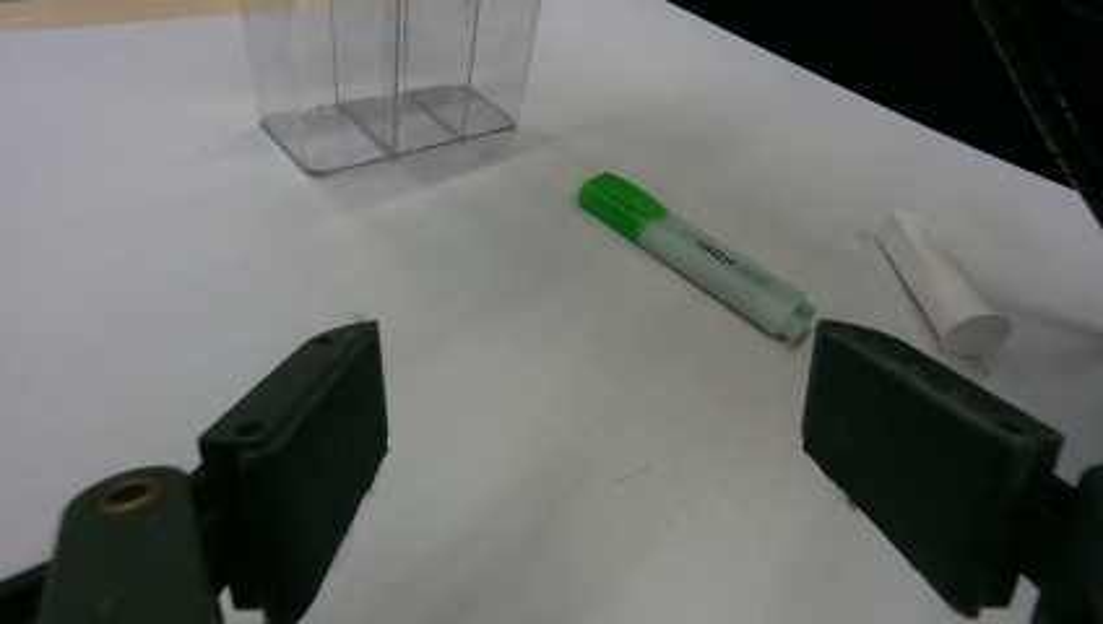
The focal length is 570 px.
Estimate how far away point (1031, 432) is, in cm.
6.4
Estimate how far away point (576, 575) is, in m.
0.156
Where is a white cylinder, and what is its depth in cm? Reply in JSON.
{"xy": [940, 279], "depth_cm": 26.8}
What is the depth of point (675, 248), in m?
0.257
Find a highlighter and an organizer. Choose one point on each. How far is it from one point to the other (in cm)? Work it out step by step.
Highlighter: at (698, 258), depth: about 25.3 cm
Organizer: at (391, 79), depth: about 24.9 cm
Gap across the image: about 15.8 cm
Depth gap = 25.3 - 24.9 = 0.4 cm
Total distance = sqrt(gap across the image^2 + depth gap^2) = sqrt(15.8^2 + 0.4^2) = 15.8 cm
